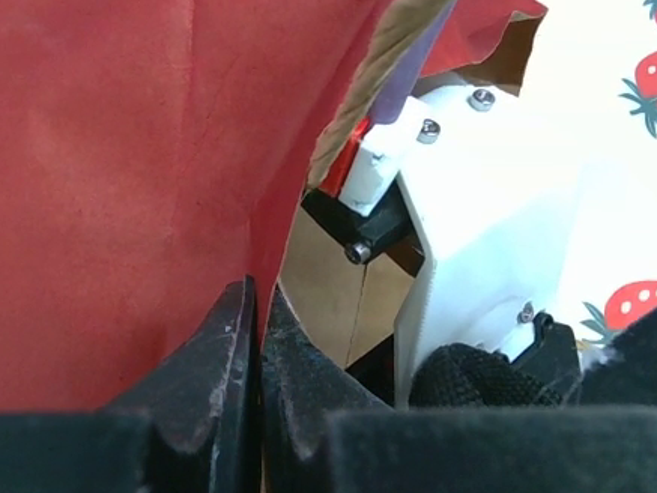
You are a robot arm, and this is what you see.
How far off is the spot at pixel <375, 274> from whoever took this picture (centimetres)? 34.0
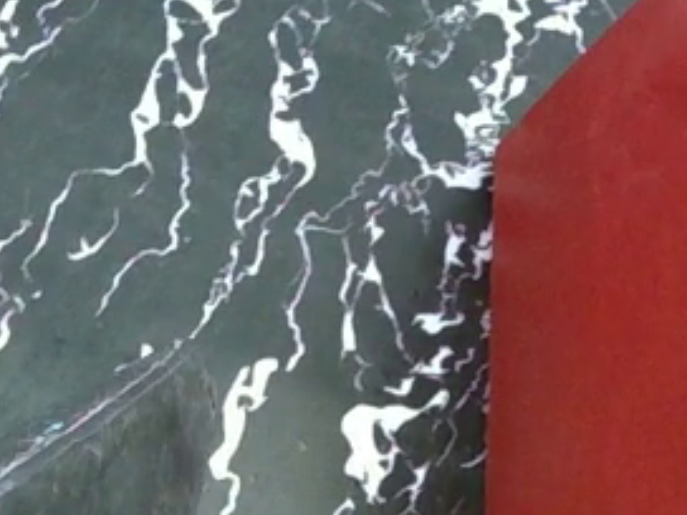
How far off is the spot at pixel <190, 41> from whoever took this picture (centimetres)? 50.7
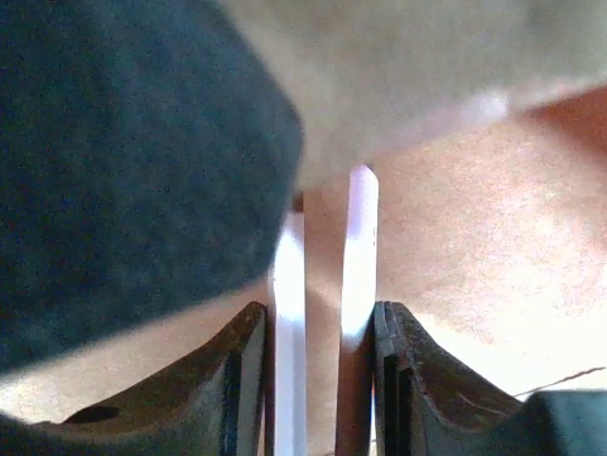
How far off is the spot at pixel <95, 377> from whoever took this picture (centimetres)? 20.2
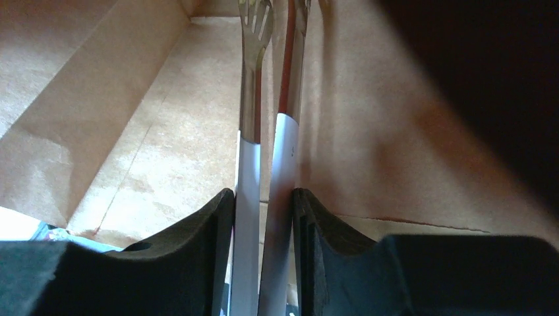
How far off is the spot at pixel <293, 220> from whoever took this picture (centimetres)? 14.4
